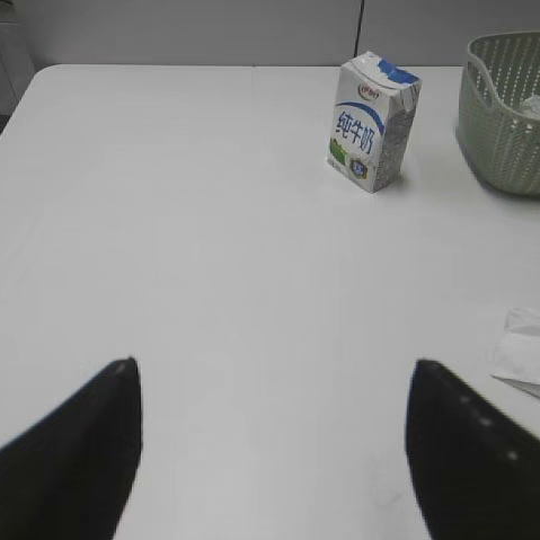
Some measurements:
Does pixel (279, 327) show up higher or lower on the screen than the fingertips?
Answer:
In the camera image, pixel (279, 327) appears higher than the fingertips.
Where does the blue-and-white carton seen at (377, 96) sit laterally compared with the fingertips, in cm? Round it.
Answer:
Estimate: 9 cm to the right.
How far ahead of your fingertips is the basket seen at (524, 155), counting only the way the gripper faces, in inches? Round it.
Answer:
Approximately 14 in.
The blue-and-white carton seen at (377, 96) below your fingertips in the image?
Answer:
No.
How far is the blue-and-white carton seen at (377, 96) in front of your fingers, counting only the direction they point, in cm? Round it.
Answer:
38 cm from the fingertips.
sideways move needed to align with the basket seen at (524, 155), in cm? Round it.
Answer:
About 21 cm to the right.
